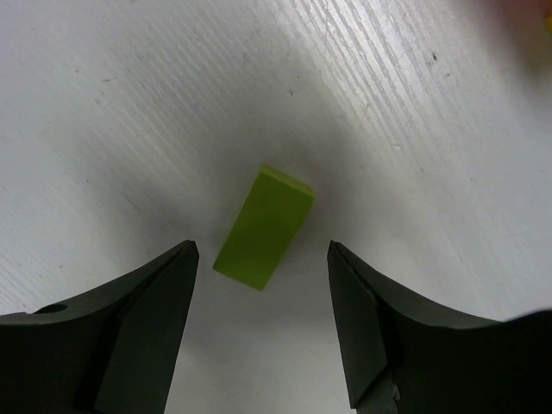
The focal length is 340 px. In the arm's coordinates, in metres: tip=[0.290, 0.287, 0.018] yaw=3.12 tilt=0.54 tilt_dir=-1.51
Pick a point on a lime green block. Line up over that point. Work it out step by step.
Lime green block: pixel (279, 202)
Spot straight below the gripper: (261, 249)
Offset right in the picture ~ 0.007 m
Offset up in the picture ~ 0.024 m
Picture right, in the arm's axes = (cos(yaw), sin(yaw)) = (cos(3.12), sin(3.12)) = (-1.000, 0.022)
Picture up, in the arm's axes = (-sin(yaw), cos(yaw)) = (-0.022, -1.000)
Move = offset right * picture right + offset up * picture up = 0.007 * (-1.000, 0.022) + 0.024 * (-0.022, -1.000) = (-0.008, -0.024) m
Goal = tip + move = (0.290, 0.287) + (-0.008, -0.024) = (0.282, 0.263) m
Length of the move = sqrt((-0.008)**2 + (-0.024)**2) = 0.025 m
Lined up already (within 0.02 m)? 0.025 >= 0.02, so no
